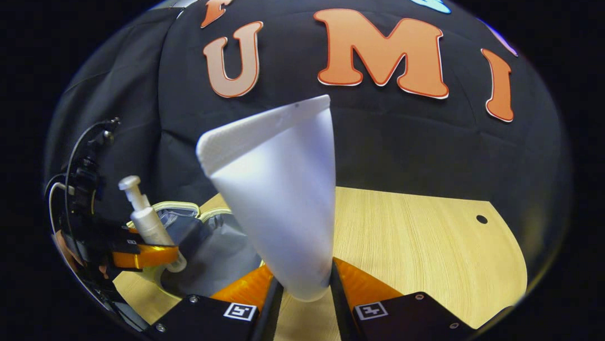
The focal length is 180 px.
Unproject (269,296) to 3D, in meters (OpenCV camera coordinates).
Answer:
(-0.020, 0.084, 0.080)

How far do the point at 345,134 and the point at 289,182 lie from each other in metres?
0.489

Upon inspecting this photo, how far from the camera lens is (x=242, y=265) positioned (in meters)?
0.329

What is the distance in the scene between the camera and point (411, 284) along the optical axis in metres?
0.250

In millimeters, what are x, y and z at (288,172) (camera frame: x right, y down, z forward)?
(-5, 1, 68)

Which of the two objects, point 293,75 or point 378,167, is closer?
point 293,75

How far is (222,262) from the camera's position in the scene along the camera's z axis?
0.334 metres

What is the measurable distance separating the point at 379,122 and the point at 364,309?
1.659ft

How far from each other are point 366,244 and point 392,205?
0.209 m

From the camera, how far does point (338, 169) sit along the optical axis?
60.2 cm

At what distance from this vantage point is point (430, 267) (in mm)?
277

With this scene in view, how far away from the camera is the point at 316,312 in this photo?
0.755 feet

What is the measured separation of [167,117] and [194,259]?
0.734 meters

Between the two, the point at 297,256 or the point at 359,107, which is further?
the point at 359,107

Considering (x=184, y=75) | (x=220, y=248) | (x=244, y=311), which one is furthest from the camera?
(x=184, y=75)

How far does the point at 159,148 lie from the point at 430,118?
3.528ft

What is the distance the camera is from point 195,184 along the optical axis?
746 mm

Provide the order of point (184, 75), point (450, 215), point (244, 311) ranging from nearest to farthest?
point (244, 311) → point (450, 215) → point (184, 75)

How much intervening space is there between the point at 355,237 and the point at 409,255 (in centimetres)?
15.0

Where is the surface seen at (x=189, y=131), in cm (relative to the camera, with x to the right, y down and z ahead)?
(-49.4, -20.2, 66.4)

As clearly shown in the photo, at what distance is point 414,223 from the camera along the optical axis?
42.7 centimetres

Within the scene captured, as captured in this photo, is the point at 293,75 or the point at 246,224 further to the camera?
the point at 293,75

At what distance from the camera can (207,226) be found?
40.5 cm
